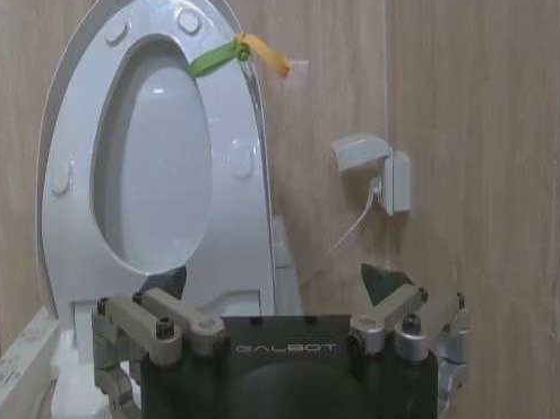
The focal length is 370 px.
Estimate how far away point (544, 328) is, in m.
0.41
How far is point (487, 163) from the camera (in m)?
0.50
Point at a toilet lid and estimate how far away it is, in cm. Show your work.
Position in the image: (153, 181)
Endpoints: (39, 146), (263, 135)
Size in the image = √((263 − 39)² + (146 − 135)²) = 224 px
True size ≈ 37.0 cm
Distance = focal length × true size ÷ size in the image = 370 × 37.0 ÷ 224 = 61.1 cm
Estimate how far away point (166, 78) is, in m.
0.65
